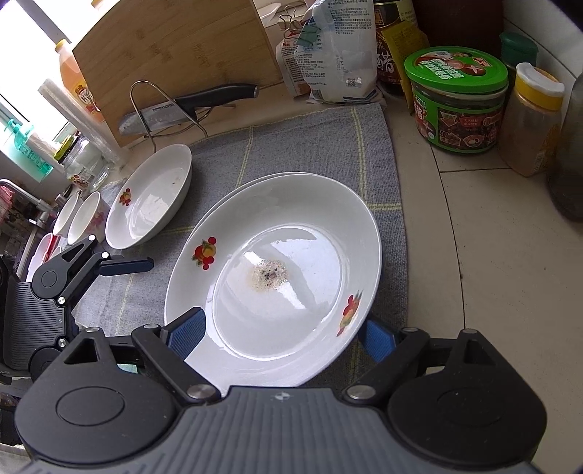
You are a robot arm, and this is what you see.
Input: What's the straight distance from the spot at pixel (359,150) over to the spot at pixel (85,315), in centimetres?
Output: Approximately 45.0 centimetres.
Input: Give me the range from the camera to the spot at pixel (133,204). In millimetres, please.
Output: Approximately 392 millimetres.
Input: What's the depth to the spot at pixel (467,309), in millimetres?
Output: Approximately 156 millimetres.
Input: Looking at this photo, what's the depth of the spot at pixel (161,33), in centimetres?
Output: Approximately 26.8 centimetres.
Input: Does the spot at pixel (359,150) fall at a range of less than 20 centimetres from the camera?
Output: No.
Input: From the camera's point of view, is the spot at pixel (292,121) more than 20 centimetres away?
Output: Yes.
